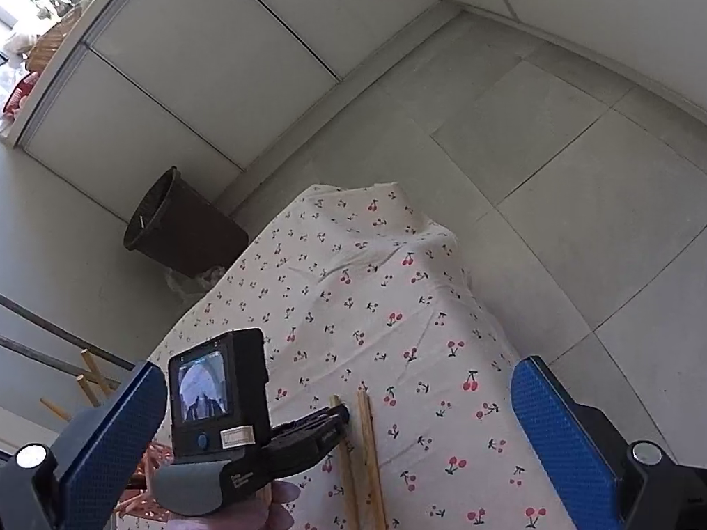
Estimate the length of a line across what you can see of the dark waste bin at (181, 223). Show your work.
Real size ≈ 22.1 cm
Opposite edges: (157, 263), (211, 203)
Apparent size = √((211 - 157)² + (263 - 203)²) = 81 px
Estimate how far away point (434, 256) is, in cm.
43.9
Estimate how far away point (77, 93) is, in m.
1.01
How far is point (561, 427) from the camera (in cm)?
8.1
